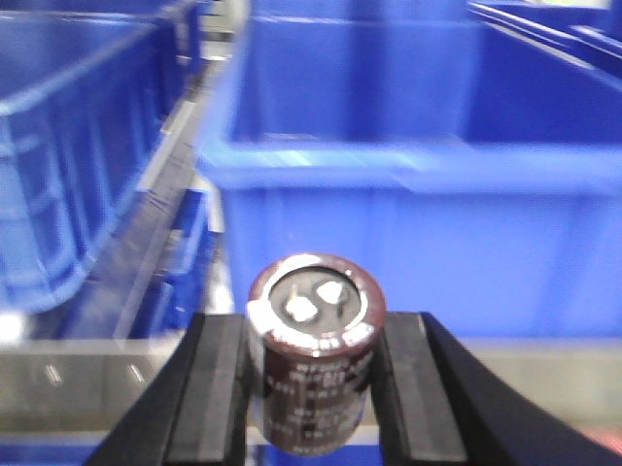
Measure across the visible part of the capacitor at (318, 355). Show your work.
Actual size ≈ 2.4 cm
Edges: (250, 339), (368, 367)
Apparent size = sqrt((368 - 250)^2 + (367 - 339)^2) = 121 px
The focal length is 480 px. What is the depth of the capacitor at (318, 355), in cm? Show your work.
Depth = focal length * actual size / apparent size = 480 * 2.4 / 121 = 9.5 cm
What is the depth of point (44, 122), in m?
0.353
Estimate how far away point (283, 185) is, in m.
0.276
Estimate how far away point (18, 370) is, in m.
0.356
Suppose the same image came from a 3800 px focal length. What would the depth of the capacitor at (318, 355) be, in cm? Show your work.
Depth = focal length * actual size / apparent size = 3800 * 2.4 / 121 = 75.4 cm
